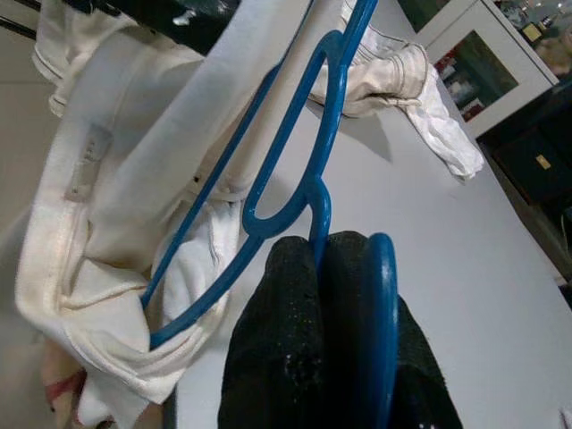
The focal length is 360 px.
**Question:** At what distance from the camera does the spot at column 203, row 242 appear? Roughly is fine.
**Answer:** ~7 inches

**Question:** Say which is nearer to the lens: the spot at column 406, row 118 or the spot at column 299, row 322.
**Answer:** the spot at column 299, row 322

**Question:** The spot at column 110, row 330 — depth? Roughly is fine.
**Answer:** ~7 inches

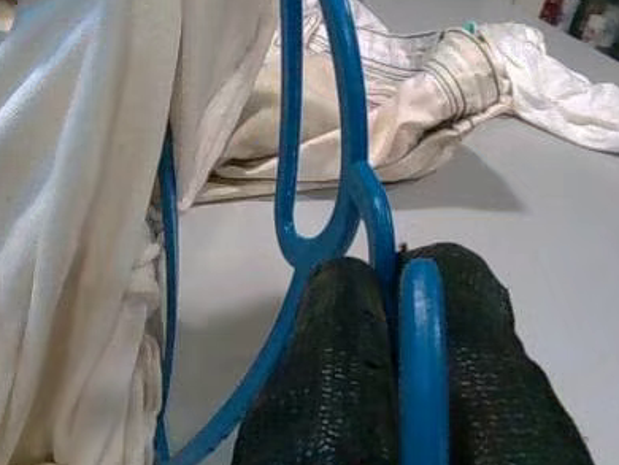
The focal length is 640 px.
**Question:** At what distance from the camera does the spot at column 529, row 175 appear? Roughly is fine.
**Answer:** ~21 inches

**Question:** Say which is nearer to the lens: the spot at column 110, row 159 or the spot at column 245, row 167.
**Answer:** the spot at column 110, row 159

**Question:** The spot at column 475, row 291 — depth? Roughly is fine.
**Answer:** ~3 inches

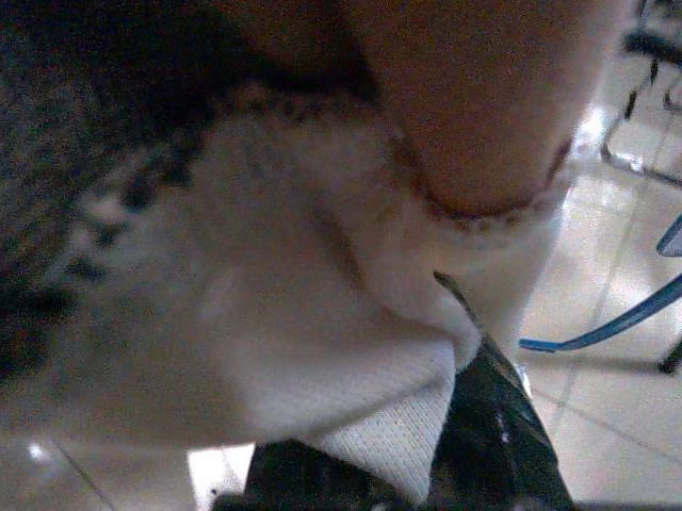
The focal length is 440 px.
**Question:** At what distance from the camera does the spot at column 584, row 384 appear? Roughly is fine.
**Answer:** ~30 inches

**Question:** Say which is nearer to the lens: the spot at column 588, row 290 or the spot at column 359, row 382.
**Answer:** the spot at column 359, row 382

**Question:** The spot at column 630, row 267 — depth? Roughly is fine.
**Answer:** ~35 inches

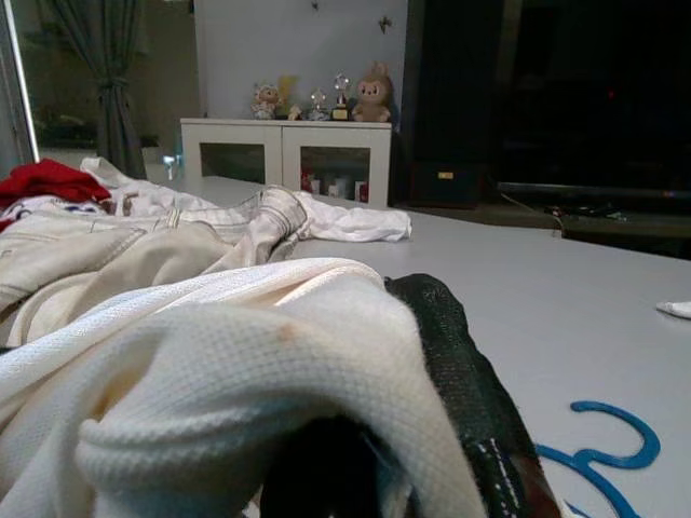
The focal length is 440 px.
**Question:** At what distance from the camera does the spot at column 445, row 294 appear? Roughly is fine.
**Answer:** ~3 inches

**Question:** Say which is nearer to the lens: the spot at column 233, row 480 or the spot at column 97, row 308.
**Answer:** the spot at column 233, row 480

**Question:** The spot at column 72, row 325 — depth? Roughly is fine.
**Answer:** ~4 inches

